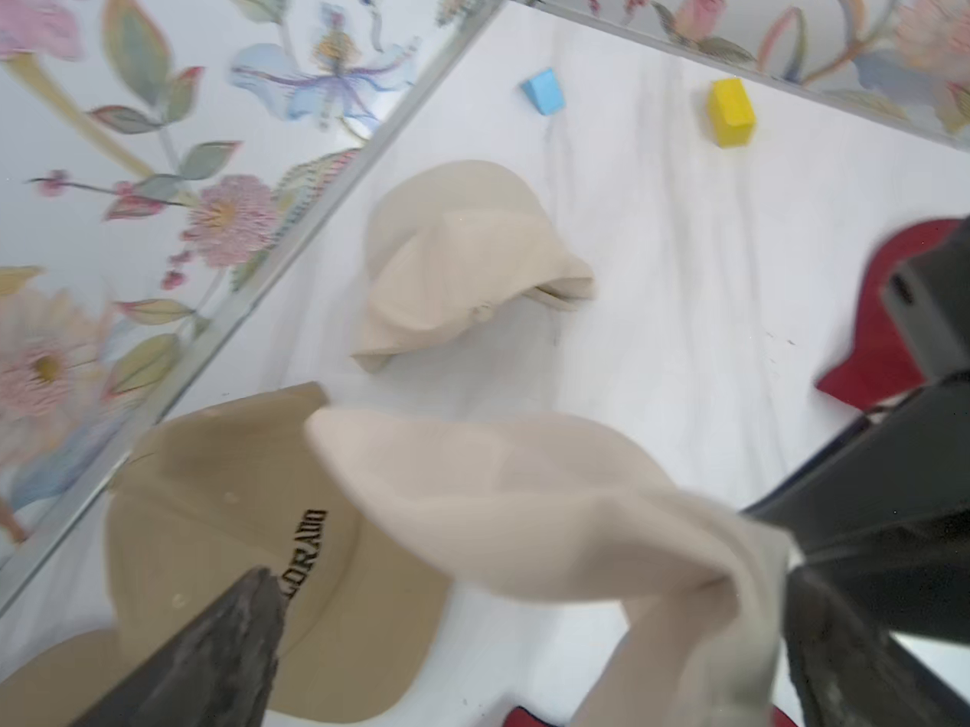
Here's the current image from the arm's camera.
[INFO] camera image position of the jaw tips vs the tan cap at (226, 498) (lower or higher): Lower
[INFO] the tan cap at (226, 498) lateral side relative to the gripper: Left
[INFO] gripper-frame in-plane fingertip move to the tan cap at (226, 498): 19.0cm to the left, then 15.5cm down
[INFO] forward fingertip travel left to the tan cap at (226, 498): 17.3cm
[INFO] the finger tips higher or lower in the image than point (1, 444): Lower
